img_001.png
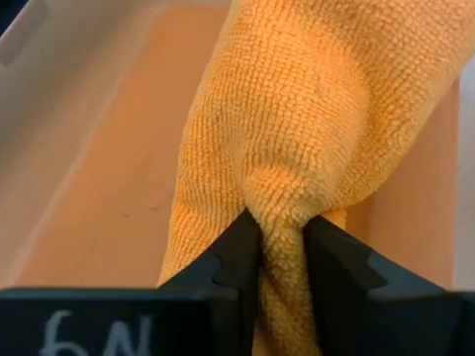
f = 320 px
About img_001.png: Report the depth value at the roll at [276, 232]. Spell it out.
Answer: ninety-one millimetres
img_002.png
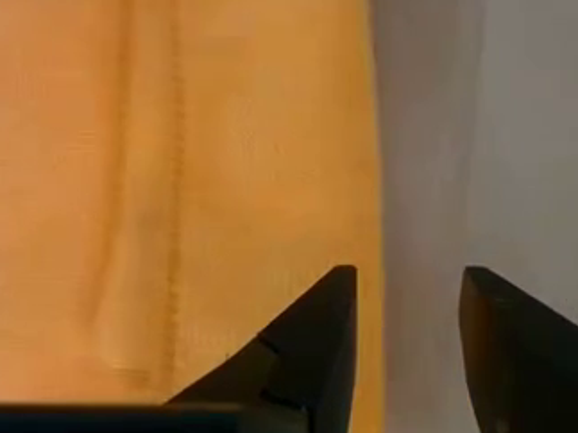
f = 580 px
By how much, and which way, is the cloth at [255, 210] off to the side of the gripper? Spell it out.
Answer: left by thirty-eight millimetres
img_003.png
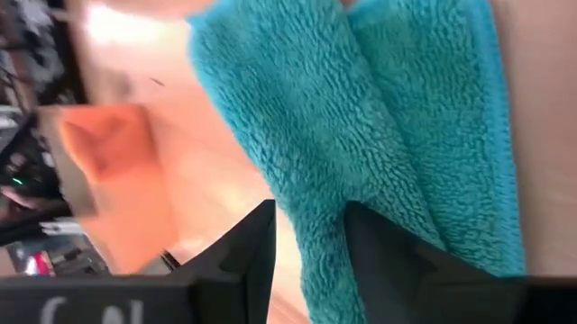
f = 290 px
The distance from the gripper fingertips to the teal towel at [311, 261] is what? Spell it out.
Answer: nineteen millimetres
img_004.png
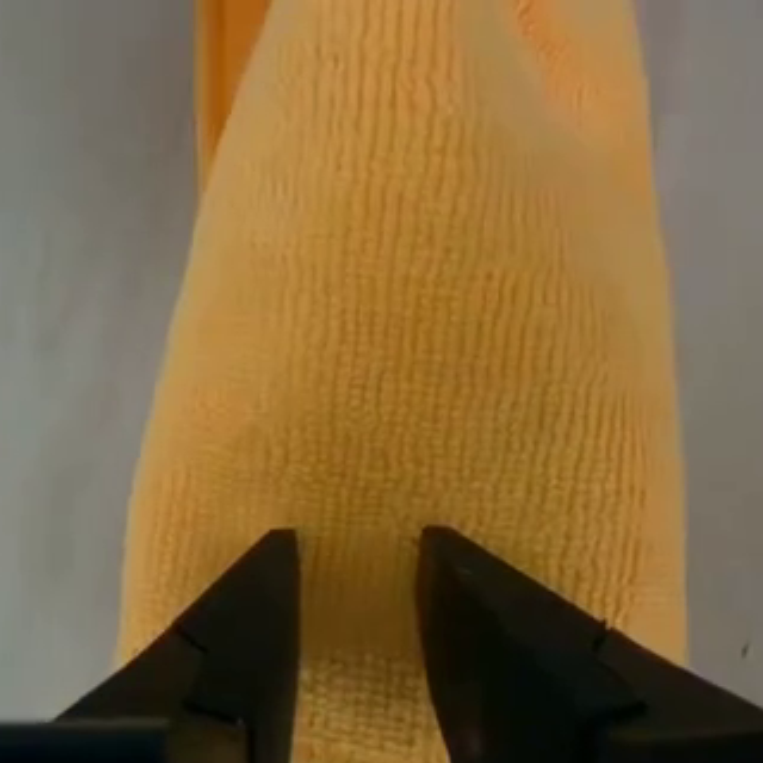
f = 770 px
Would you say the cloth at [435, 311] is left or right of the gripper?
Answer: right
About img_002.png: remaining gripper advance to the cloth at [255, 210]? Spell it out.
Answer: fifty-one millimetres
